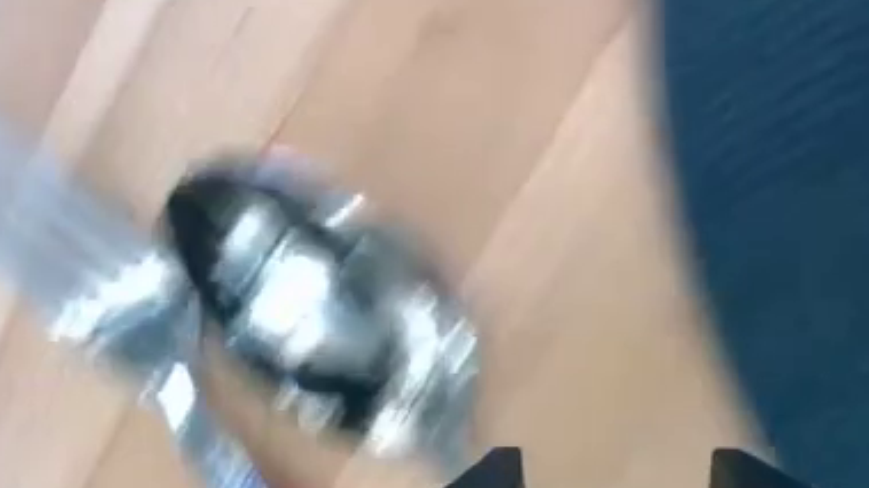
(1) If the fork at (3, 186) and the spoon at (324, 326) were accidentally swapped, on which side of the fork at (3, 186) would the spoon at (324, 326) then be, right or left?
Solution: Left.
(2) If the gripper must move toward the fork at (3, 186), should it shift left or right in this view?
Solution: Left.
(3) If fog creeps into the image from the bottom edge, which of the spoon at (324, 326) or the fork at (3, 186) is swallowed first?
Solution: The spoon.
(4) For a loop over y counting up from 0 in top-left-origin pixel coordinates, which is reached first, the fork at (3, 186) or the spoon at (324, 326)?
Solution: The fork.
